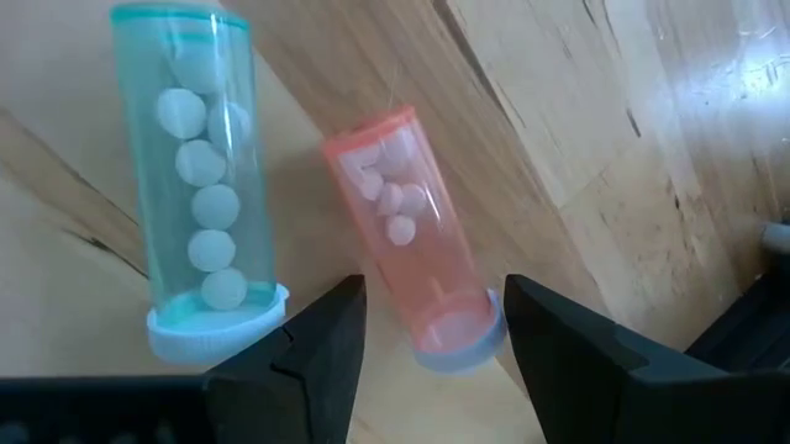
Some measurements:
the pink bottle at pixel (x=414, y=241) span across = 2.4 centimetres
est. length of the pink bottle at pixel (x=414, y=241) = 6.4 centimetres
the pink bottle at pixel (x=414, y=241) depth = 9.8 centimetres
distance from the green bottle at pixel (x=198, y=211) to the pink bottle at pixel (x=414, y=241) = 4.9 centimetres
